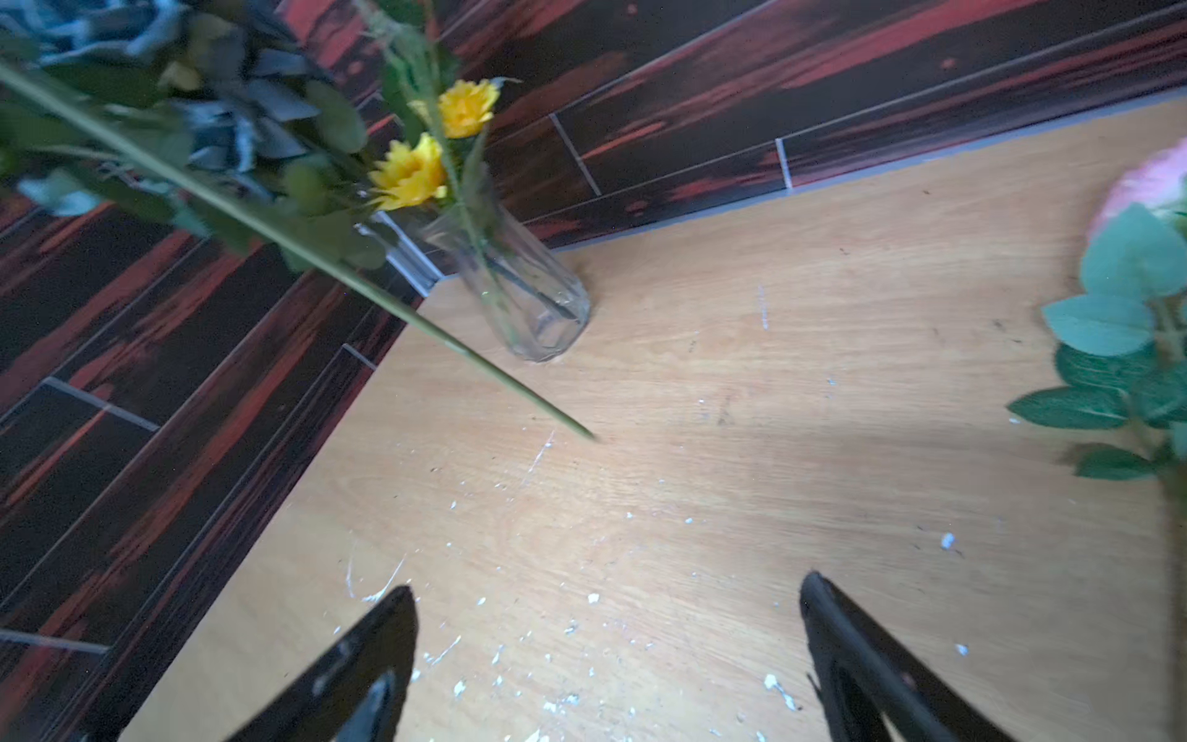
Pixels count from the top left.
Quick check: is the vase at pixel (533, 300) narrow enough for fingers that open to 20cm? Reply YES or NO.
YES

Against the yellow sunflower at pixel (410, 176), is the vase down or up in the picture?
Down

